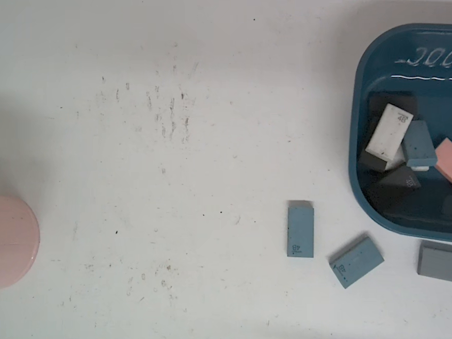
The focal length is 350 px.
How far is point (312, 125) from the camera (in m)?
0.352
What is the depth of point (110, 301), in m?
0.350
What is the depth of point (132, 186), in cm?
36.5
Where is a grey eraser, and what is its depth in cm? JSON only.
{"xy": [440, 264], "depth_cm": 31.3}
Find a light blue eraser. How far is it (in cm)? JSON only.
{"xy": [361, 258], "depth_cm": 32.0}
